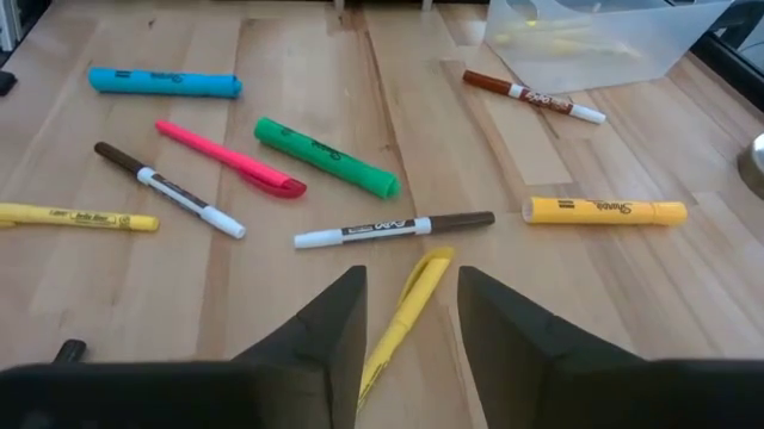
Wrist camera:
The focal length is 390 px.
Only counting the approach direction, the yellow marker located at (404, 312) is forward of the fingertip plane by 9 cm.
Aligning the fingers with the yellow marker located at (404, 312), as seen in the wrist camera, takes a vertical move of 7 cm down.
